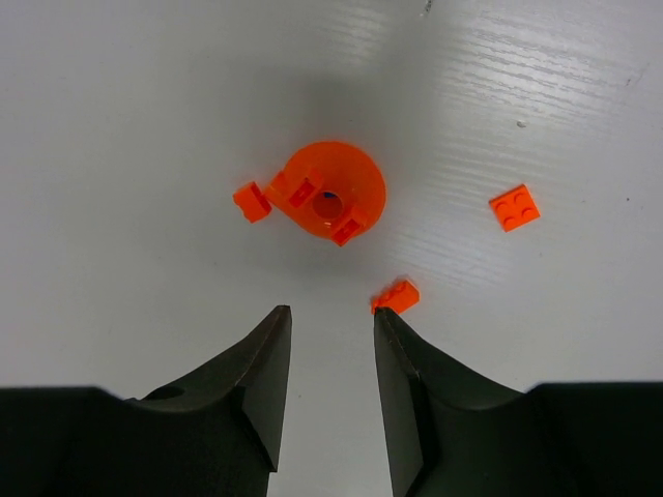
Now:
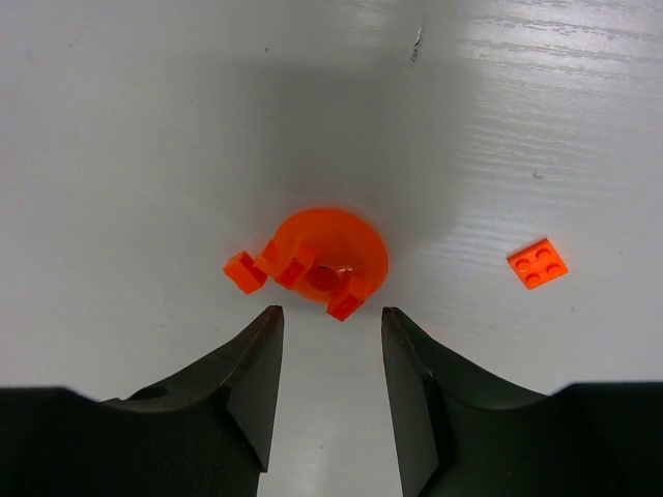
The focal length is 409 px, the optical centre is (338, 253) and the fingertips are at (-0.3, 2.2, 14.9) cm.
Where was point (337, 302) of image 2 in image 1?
[338, 227]
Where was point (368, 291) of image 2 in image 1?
[367, 219]
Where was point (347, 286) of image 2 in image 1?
[349, 212]
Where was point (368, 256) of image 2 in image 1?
[369, 186]
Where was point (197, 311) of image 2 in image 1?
[199, 241]
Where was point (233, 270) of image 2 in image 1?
[241, 198]
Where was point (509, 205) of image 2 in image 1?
[493, 150]
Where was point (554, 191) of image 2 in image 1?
[533, 140]
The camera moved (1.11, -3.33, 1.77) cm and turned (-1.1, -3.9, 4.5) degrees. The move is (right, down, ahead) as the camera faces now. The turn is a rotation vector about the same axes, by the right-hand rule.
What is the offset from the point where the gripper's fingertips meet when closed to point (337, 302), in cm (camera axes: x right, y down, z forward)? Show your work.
Same point in image 1: (338, 227)
Lens distortion: small
Without the rotation = (338, 227) rotated by (1.1, 3.9, -4.5) degrees = (364, 218)
Disparity in y = 218 - 302 = -84 px
Pixels from centre = 218 - 253 = -35 px
Depth = (focal length · move down - pixels from centre · move ahead) / disparity = (409 · (-3.33) - (-35) · 1.77) / (-84) = (-1361.97 - (-61.95)) / (-84) = -1300.02 / (-84) = 15.5 cm
Right of the camera = (x - centre x) · depth / focal length = (337 - 338) · 15.5 / 409 = 0.0 cm
Down from the camera = (y - centre y) · depth / focal length = (302 - 253) · 15.5 / 409 = 1.9 cm
From the fingertips = (right, down, depth) - fingertips = (0.0, 1.9, 15.5) - (-0.3, 2.2, 14.9) = (0.3, -0.3, 0.6) cm
Would closing now pinch that exact spot? maybe
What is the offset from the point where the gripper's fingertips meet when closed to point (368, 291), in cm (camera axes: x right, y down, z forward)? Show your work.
Same point in image 1: (367, 219)
Lens distortion: small
Without the rotation = (367, 219) rotated by (1.1, 3.9, -4.5) degrees = (392, 208)
Disparity in y = 208 - 291 = -83 px
Pixels from centre = 208 - 253 = -45 px
Depth = (focal length · move down - pixels from centre · move ahead) / disparity = (409 · (-3.33) - (-45) · 1.77) / (-83) = (-1361.97 - (-79.65)) / (-83) = -1282.32 / (-83) = 15.4 cm
Right of the camera = (x - centre x) · depth / focal length = (368 - 338) · 15.4 / 409 = 1.1 cm
Down from the camera = (y - centre y) · depth / focal length = (291 - 253) · 15.4 / 409 = 1.4 cm
From the fingertips = (right, down, depth) - fingertips = (1.1, 1.4, 15.4) - (-0.3, 2.2, 14.9) = (1.4, -0.8, 0.5) cm
Would closing now pinch that exact spot? maybe
